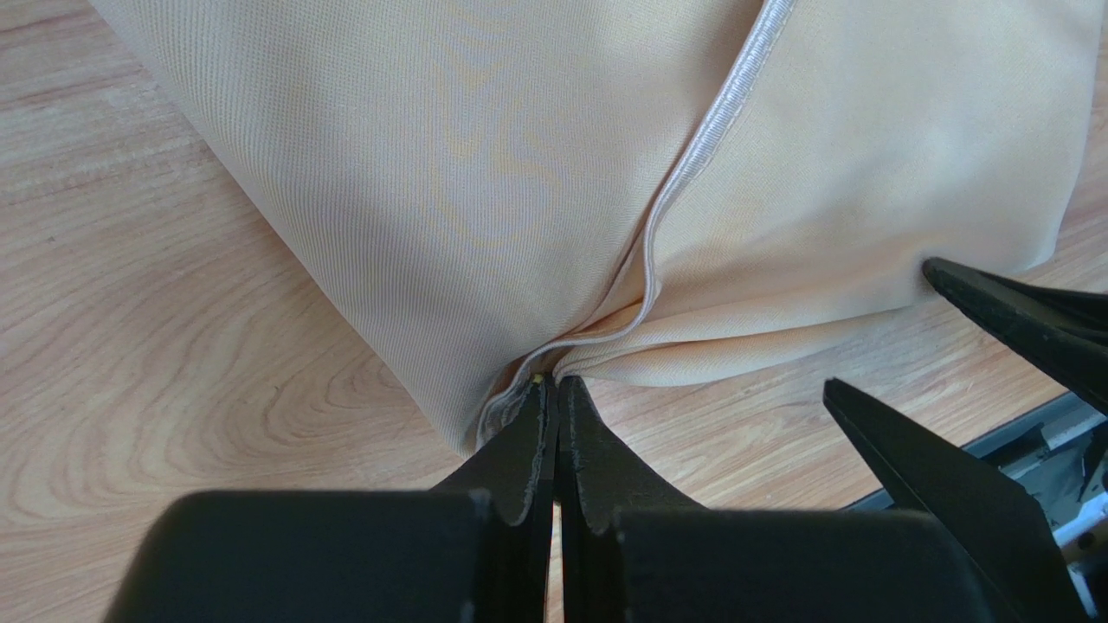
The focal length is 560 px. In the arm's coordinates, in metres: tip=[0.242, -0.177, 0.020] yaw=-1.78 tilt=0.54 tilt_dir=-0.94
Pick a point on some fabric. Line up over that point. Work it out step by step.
Fabric: at (633, 191)
Going straight down, the gripper lands at: (543, 365)
Offset right in the picture ≈ 0.022 m
Offset up in the picture ≈ 0.049 m
Picture right, in the arm's axes = (cos(yaw), sin(yaw)) = (cos(-1.78), sin(-1.78)) = (-0.208, -0.978)
Picture up, in the arm's axes = (-sin(yaw), cos(yaw)) = (0.978, -0.208)
Move = offset right × picture right + offset up × picture up = 0.022 × (-0.208, -0.978) + 0.049 × (0.978, -0.208) = (0.043, -0.032) m
Target = tip + move = (0.242, -0.177) + (0.043, -0.032) = (0.285, -0.209) m
Length of the move = √(0.043² + (-0.032)²) = 0.054 m
Already lined up (within 0.02 m)? 0.054 ≥ 0.02, so no
